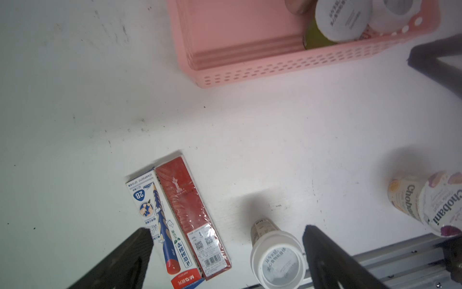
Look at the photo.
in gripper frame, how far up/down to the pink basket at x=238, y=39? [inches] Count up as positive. 4.3
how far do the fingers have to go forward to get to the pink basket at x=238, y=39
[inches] 10.0
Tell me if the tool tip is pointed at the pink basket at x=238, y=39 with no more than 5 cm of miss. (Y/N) N
